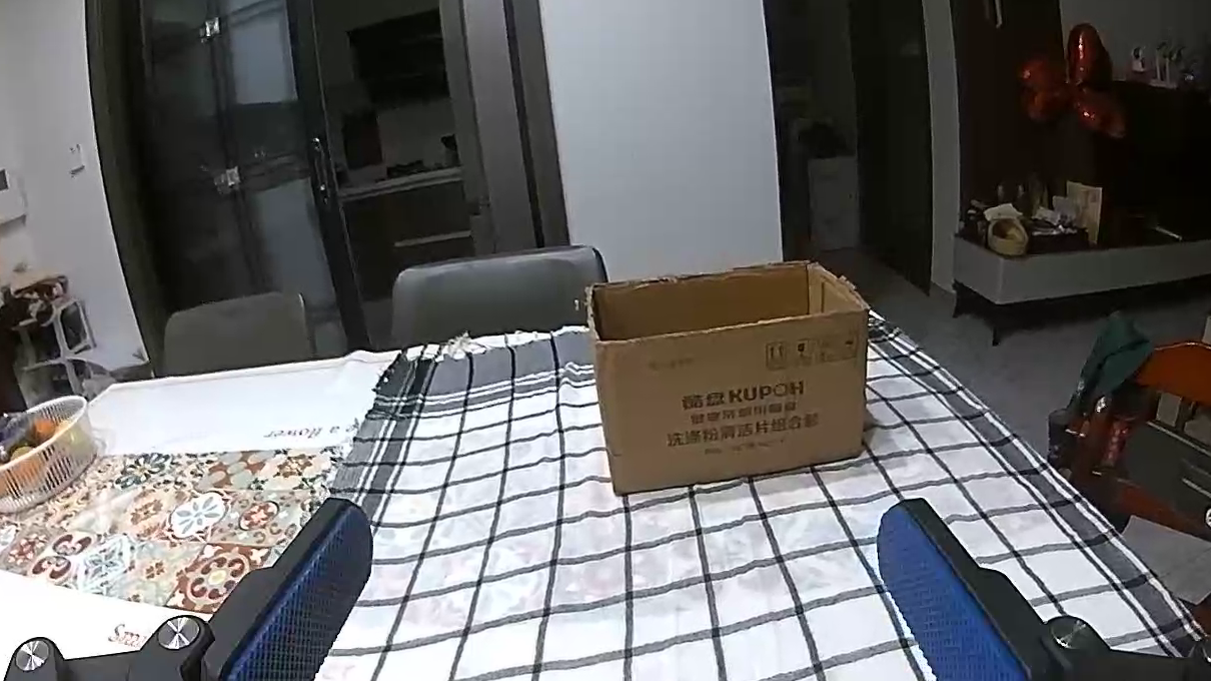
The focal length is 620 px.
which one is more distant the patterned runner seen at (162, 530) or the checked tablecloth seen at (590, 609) The patterned runner, I'd say.
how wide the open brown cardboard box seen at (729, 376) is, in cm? Something like 22.8 centimetres.
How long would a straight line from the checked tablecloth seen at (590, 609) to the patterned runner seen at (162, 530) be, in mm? It's about 493 millimetres.
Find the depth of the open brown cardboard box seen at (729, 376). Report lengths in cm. About 49.0 centimetres from the camera.
